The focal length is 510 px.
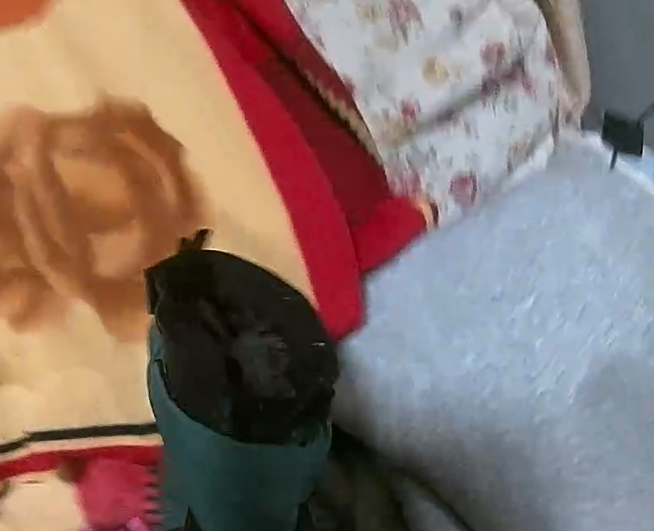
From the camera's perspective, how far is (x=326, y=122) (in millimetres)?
298

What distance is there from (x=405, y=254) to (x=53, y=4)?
11.04 inches

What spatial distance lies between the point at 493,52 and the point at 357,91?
134 mm

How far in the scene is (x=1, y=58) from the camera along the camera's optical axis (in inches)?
10.70

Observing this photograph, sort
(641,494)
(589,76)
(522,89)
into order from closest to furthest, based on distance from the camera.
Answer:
(641,494) → (522,89) → (589,76)

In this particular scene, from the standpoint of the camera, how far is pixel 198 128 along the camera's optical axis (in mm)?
262

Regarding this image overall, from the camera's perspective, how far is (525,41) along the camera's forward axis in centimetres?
39.5

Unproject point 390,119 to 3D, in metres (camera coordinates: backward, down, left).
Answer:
(-0.359, -0.107, -0.048)

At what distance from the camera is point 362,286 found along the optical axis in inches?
9.76

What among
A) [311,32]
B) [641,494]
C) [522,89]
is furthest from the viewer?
[522,89]

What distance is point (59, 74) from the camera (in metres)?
0.273

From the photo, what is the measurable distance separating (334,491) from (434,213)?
18.8cm

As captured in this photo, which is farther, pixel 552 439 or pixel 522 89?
pixel 522 89

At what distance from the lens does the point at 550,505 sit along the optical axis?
0.488 ft

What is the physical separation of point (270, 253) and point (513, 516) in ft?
0.519

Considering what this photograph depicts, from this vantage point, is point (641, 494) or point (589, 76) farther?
point (589, 76)

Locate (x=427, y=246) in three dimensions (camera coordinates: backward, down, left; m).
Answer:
(-0.257, -0.011, -0.051)

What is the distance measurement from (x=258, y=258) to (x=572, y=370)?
152 millimetres

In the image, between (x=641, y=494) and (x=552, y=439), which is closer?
(x=641, y=494)

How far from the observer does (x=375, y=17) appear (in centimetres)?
36.6

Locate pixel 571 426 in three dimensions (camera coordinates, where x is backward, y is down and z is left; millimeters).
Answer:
(-172, 56, -96)

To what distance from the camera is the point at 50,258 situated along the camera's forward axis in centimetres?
26.2

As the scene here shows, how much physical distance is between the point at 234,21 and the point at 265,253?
0.546 ft
